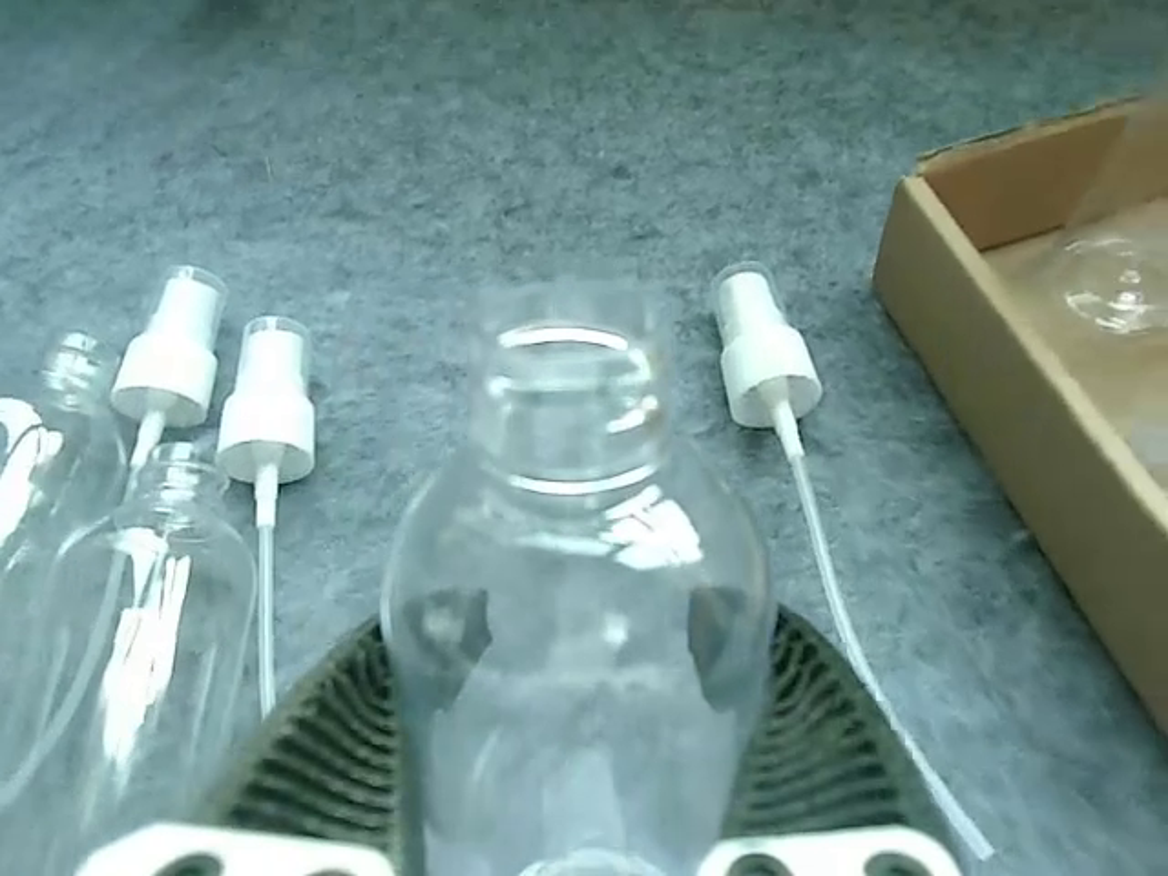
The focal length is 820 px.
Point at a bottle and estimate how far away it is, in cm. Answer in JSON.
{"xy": [148, 628], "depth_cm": 19.2}
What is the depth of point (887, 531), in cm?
19.9
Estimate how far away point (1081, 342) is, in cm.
22.0
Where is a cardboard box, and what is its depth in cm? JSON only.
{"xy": [1044, 387], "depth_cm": 17.2}
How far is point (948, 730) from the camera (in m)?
0.176
